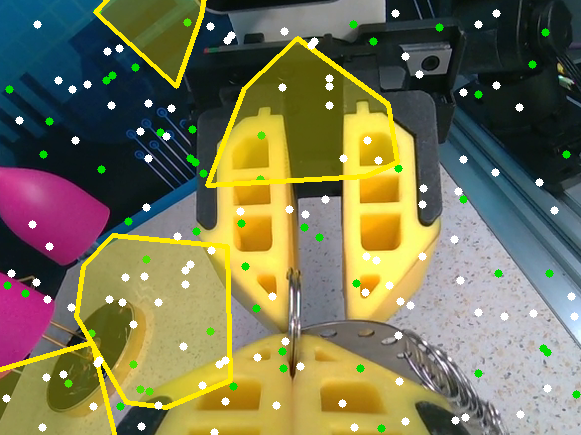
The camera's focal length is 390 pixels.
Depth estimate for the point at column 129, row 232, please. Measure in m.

0.738 meters

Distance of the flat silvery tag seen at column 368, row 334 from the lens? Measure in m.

0.092 meters

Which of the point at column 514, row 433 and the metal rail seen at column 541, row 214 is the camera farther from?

the metal rail seen at column 541, row 214

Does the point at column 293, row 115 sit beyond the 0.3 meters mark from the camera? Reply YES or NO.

NO

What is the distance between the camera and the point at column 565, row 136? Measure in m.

0.336 meters

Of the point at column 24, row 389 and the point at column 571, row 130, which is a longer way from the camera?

the point at column 24, row 389

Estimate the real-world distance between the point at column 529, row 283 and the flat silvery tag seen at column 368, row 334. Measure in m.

0.252 meters

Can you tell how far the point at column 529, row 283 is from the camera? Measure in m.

0.286 meters

